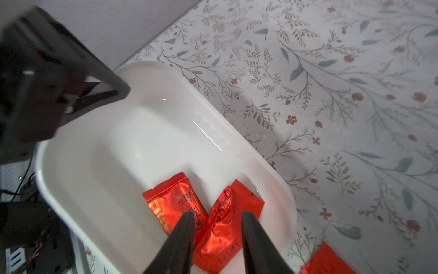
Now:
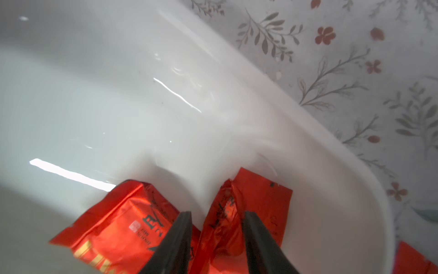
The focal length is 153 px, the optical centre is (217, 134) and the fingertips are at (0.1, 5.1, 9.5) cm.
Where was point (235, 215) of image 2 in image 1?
[229, 206]
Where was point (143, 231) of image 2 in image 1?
[182, 201]
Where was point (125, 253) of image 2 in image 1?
[171, 210]
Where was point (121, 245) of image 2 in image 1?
[170, 206]
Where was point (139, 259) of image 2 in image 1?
[176, 216]
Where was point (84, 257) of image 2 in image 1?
[152, 207]
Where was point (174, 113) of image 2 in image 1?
[203, 147]
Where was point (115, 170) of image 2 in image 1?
[170, 169]
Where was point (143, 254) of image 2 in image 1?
[179, 214]
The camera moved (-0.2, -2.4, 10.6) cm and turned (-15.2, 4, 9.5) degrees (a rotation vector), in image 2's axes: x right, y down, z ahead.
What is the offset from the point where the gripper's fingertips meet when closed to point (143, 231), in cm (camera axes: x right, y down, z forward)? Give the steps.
In image 1: (182, 201)
Lens distortion: small
Corrected for the turn = (182, 201) rotated by (15.2, -4, -9.5) degrees = (181, 163)
Shift in y = 163 - 231 = -68 px
Pixels from centre = 163 - 134 = 29 px
Depth = (focal length × move down - pixels from centre × move ahead) / shift = (153 × (-2.4) - 29 × 10.6) / (-68) = (-367.2 - 307.4) / (-68) = -674.6 / (-68) = 9.9 cm
Right of the camera ≈ -4.8 cm
Down from the camera ≈ 5.9 cm
Offset = (right, down, depth) - fingertips = (-4.8, 5.9, 9.9) - (0.1, 5.1, 9.5) = (-4.9, 0.8, 0.4) cm
Between the fingers? maybe
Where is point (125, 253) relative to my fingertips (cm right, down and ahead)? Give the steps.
In image 1: (171, 210)
Lens distortion: small
Corrected for the turn = (171, 210) rotated by (15.2, -4, -9.5) degrees = (173, 172)
Shift in y = 172 - 253 = -81 px
Pixels from centre = 172 - 134 = 38 px
Depth = (focal length × move down - pixels from centre × move ahead) / shift = (153 × (-2.4) - 38 × 10.6) / (-81) = (-367.2 - 402.8) / (-81) = -770 / (-81) = 9.5 cm
Right of the camera ≈ -5.7 cm
Down from the camera ≈ 6.9 cm
Offset = (right, down, depth) - fingertips = (-5.7, 6.9, 9.5) - (0.1, 5.1, 9.5) = (-5.8, 1.8, 0.0) cm
Between the fingers? no
